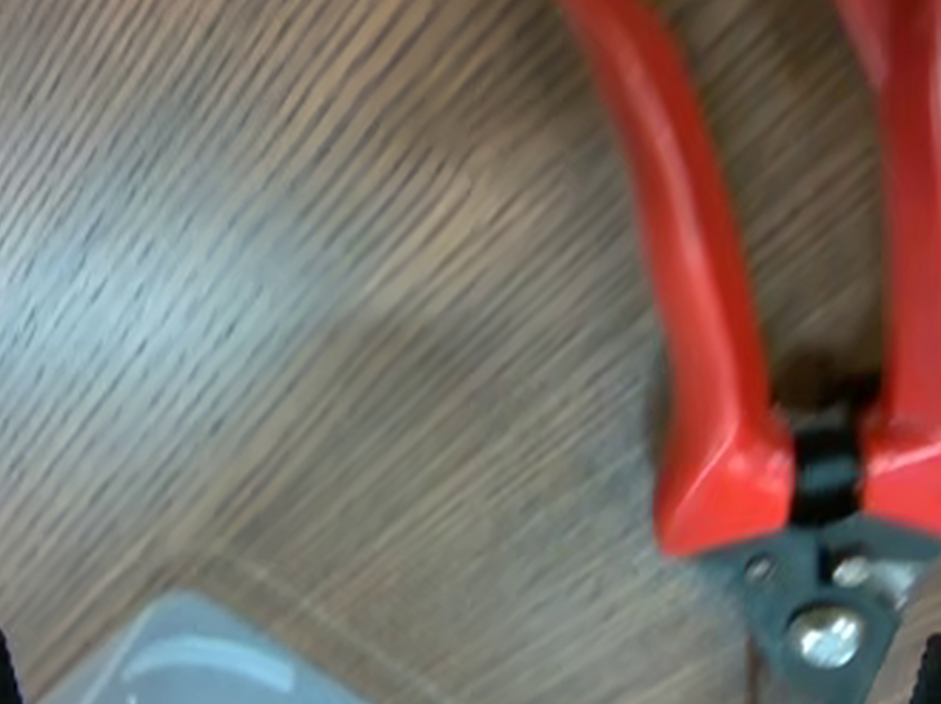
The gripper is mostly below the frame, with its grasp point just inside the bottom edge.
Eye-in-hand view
The gripper's remaining advance to be level with the red pliers at (x=822, y=505) is 51 millimetres.
In the photo, the red pliers at (x=822, y=505) are found to the right of the gripper.
